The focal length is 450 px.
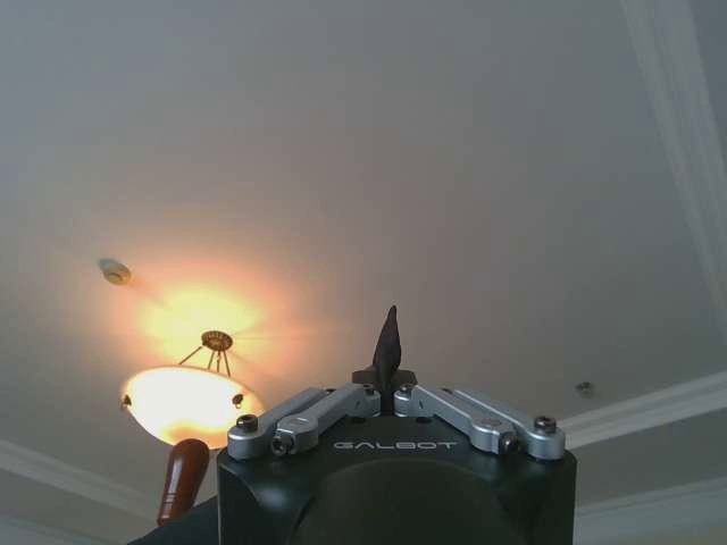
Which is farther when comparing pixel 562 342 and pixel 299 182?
pixel 562 342

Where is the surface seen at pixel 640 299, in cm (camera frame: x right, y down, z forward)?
(118.2, 9.7, 184.6)

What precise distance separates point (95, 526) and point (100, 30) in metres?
3.817

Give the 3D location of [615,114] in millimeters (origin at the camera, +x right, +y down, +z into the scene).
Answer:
(760, -479, 1301)

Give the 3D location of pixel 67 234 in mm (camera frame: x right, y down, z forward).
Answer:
(-1080, -155, 1642)

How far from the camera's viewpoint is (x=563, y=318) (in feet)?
6.353

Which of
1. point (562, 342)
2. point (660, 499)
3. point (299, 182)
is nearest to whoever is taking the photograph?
point (299, 182)

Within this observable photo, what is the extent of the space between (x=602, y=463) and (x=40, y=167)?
316.1 centimetres

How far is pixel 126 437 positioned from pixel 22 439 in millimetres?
680

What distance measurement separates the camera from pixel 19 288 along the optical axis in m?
1.840

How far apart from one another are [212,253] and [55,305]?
817 mm

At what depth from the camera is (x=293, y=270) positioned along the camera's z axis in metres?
1.753

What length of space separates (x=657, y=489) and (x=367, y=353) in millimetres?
2319

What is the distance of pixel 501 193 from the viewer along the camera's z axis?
1.495 m

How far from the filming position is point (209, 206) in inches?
60.85

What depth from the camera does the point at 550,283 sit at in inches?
70.34

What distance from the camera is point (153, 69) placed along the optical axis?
1236 mm

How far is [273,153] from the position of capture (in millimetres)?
1404

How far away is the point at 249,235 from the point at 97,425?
1.859 m

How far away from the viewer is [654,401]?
232.9cm

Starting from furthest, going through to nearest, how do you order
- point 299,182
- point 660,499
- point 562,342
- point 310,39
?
point 660,499 > point 562,342 > point 299,182 > point 310,39

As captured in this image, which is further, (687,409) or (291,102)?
(687,409)
